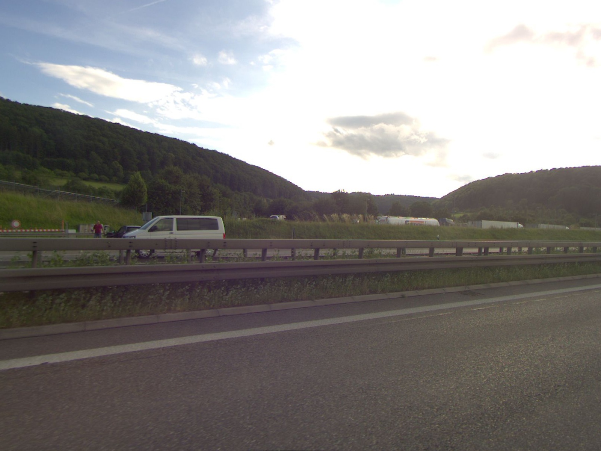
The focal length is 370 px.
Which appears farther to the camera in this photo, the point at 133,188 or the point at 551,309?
the point at 133,188

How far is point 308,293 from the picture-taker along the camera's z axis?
7.54 metres

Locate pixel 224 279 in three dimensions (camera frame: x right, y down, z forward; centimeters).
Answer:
(-151, 103, 729)

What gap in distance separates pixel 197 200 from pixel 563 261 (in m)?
68.8

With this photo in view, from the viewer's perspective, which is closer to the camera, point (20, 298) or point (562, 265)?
point (20, 298)

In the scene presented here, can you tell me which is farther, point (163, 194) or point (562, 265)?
point (163, 194)

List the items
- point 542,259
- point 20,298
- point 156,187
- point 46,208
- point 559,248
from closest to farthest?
point 20,298 → point 542,259 → point 559,248 → point 46,208 → point 156,187

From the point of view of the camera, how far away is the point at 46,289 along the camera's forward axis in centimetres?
553

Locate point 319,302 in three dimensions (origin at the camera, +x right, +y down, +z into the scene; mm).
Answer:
(368, 1451, 7263)

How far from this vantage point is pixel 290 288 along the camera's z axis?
7549 millimetres

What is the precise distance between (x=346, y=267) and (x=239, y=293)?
2.72m

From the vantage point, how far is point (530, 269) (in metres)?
12.5

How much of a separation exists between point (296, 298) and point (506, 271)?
8.09m

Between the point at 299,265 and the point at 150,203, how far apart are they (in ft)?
200

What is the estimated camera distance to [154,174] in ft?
217

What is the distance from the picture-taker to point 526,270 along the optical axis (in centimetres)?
1236

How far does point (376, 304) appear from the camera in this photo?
7.33 meters

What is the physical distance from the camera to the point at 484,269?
11487 millimetres

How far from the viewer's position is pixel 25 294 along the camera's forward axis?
18.7ft

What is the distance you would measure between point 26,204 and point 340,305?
48.0 m

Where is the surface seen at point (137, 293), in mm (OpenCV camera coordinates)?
(-2805, 1119, 6253)

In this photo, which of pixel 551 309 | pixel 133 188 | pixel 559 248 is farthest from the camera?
pixel 133 188

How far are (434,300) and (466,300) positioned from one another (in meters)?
0.69
